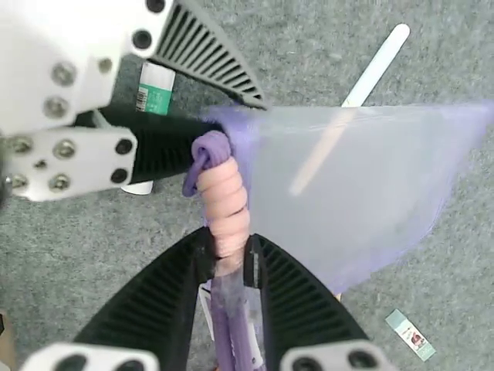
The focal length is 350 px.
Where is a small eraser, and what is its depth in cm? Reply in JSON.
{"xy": [407, 332], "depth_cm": 31.6}
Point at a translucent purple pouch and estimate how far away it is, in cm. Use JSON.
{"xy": [347, 192], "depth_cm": 25.9}
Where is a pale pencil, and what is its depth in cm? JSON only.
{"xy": [374, 62], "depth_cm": 24.1}
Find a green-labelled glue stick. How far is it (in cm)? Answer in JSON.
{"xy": [157, 84], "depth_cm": 20.6}
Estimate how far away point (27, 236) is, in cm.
23.2
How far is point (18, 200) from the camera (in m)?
0.224
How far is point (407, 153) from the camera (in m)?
0.268
